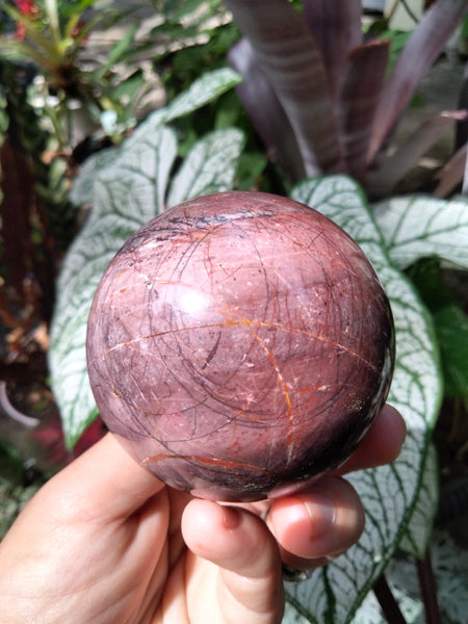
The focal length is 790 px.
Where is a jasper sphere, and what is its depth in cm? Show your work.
Location: (239, 345)
Endpoints: (175, 487), (306, 206)
Apparent size = sqrt((306 - 175)^2 + (487 - 206)^2) = 310 px
Real size ≈ 7.8 cm
Depth = focal length * real size / apparent size = 790 * 7.8 / 310 = 19.9 cm
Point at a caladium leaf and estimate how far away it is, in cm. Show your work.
Location: (111, 230)
Endpoints: (68, 445), (174, 133)
Apparent size = sqrt((174 - 68)^2 + (445 - 133)^2) = 330 px
Real size ≈ 13.7 cm
Depth = focal length * real size / apparent size = 790 * 13.7 / 330 = 32.8 cm
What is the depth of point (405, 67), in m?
0.34
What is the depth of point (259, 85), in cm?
35.6
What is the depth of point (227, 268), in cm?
19.6
